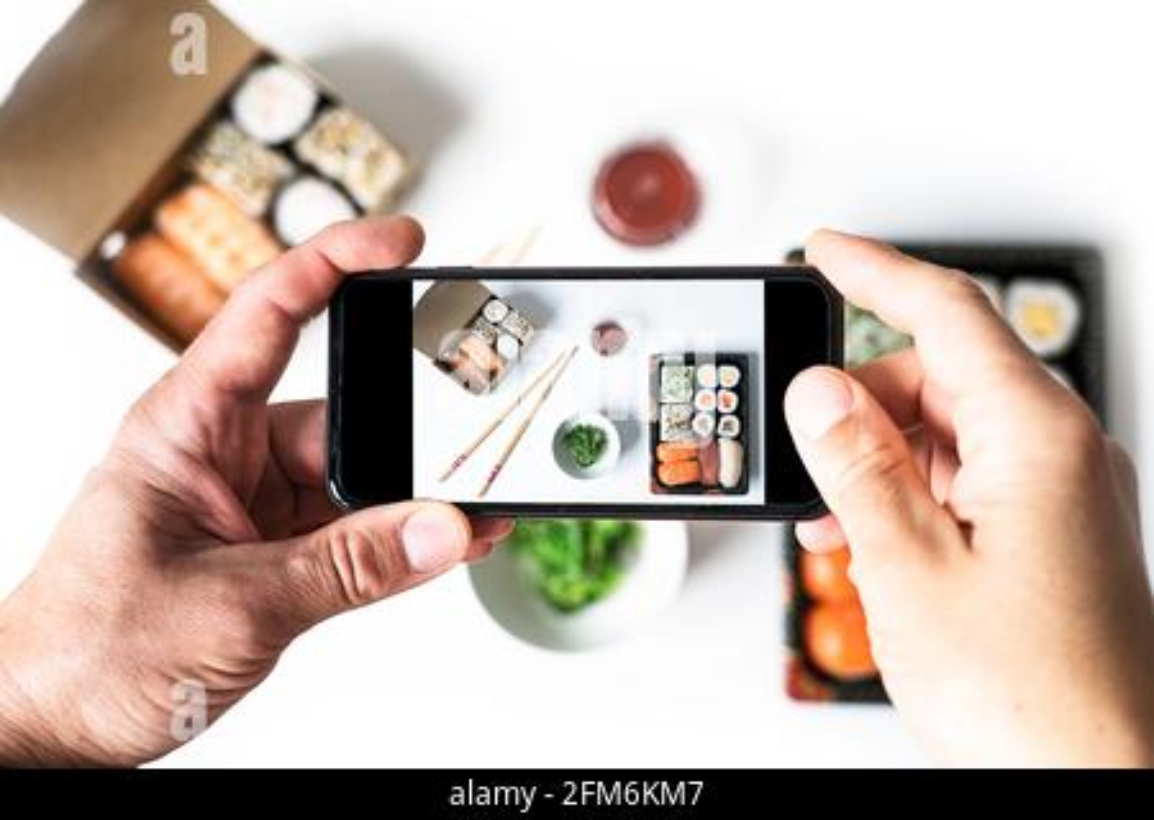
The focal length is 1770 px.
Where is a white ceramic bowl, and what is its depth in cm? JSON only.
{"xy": [598, 616], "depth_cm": 69.8}
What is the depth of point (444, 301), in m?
0.56
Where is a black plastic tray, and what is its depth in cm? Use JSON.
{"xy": [1070, 362], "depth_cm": 69.0}
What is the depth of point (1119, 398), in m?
0.70
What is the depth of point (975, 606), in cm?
49.9
